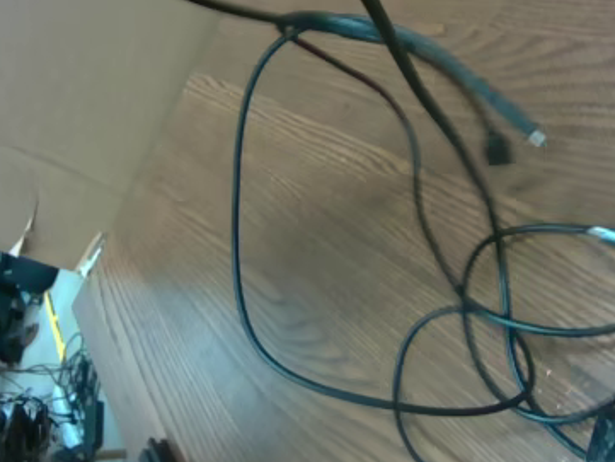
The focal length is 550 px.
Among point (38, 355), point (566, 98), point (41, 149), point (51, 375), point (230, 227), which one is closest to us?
point (566, 98)

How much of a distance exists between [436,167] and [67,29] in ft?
1.960

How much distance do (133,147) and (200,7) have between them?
24.1 centimetres

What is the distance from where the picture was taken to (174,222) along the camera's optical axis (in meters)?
0.747

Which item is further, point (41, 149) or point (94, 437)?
point (94, 437)

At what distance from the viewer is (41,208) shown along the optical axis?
0.844 m

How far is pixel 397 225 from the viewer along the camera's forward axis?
44.8cm

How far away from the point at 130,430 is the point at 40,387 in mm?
2719

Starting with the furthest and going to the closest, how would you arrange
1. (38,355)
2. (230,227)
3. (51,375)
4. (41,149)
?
(38,355) > (51,375) > (41,149) > (230,227)

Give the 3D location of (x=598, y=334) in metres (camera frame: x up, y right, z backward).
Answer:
(-0.059, 0.165, -0.308)

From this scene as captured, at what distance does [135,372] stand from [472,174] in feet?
1.596

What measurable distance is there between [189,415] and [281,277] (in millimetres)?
178

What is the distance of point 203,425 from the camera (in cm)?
54.8

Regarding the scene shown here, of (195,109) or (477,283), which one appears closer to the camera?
(477,283)

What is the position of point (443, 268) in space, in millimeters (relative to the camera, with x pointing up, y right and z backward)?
(-27, 100, -401)

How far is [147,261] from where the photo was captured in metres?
0.763

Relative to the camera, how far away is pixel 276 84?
0.668 m

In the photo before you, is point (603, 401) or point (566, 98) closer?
point (603, 401)

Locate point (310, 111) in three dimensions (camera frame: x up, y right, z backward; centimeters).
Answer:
(12.8, 0.4, -59.5)

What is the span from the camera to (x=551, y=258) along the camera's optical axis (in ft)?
1.128

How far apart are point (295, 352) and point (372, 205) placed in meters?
0.144

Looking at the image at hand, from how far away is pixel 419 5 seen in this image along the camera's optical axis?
0.520 m

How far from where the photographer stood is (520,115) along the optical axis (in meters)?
0.396
